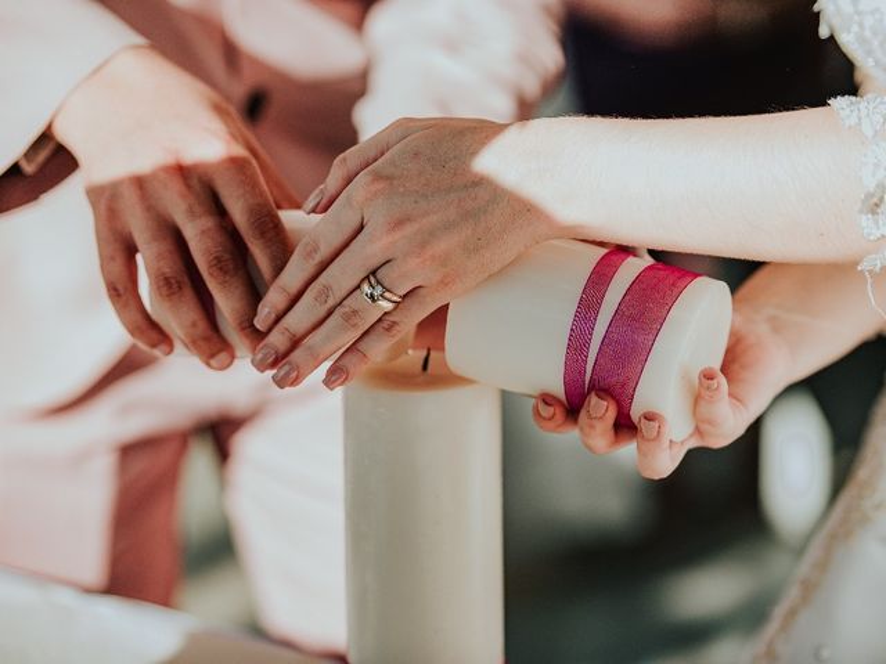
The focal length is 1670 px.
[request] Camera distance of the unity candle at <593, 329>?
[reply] 32.3 inches
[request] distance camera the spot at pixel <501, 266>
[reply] 33.0 inches
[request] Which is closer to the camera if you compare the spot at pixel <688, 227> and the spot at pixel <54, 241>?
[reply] the spot at pixel <688, 227>
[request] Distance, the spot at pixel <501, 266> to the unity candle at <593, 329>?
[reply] 2.3 inches
